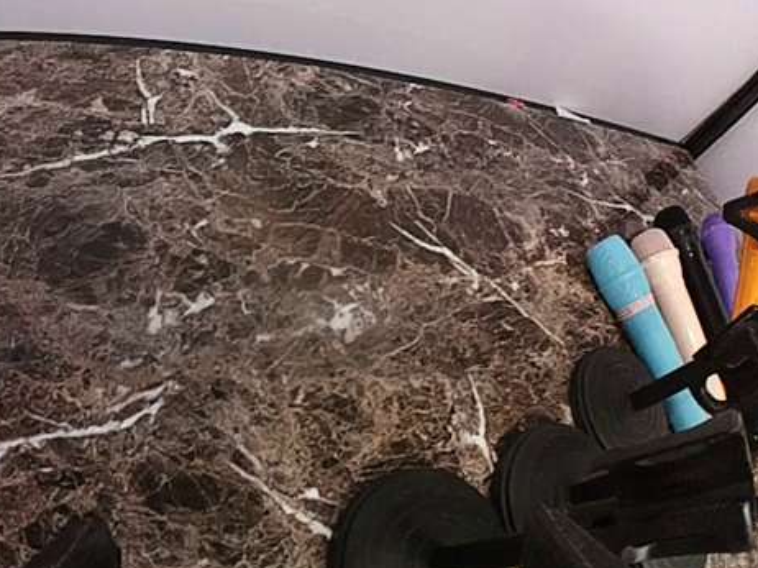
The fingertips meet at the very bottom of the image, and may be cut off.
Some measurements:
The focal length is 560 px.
For alignment with the microphone at pixel (617, 273), the direction of travel is right.
The camera sees the microphone at pixel (617, 273) at a depth of 0.44 meters.
